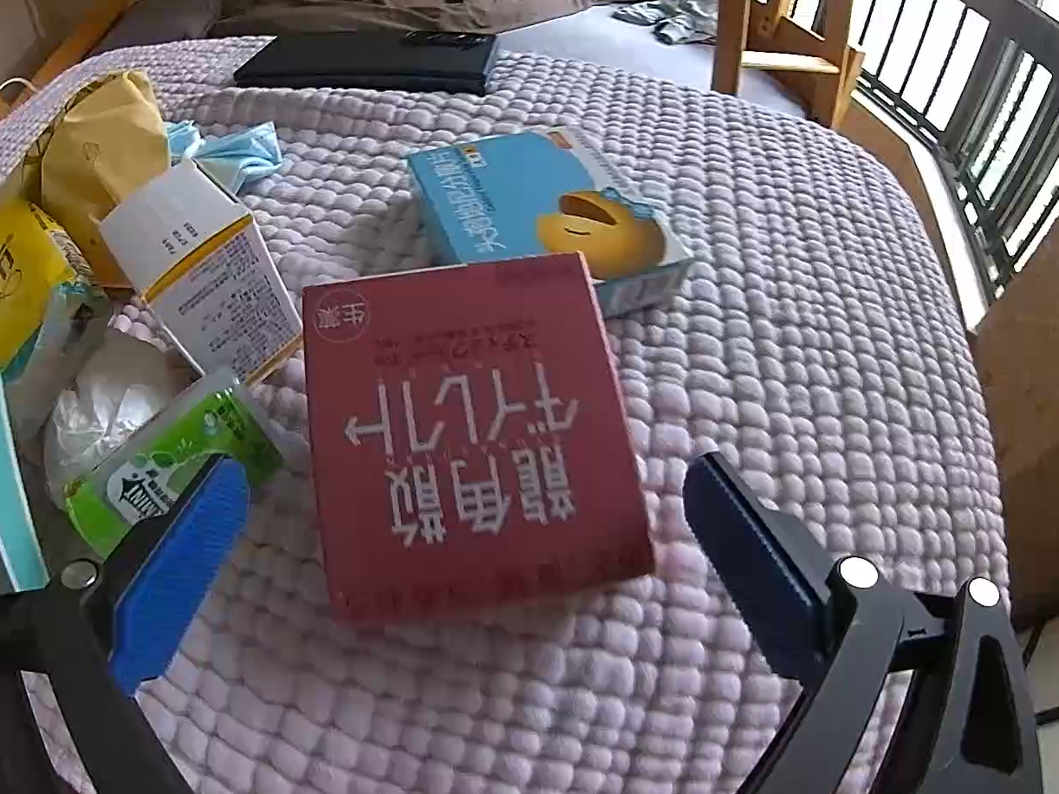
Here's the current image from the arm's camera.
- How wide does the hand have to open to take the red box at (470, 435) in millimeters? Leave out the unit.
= 77
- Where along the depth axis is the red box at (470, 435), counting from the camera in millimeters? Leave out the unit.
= 124
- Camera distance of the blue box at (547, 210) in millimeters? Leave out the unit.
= 189
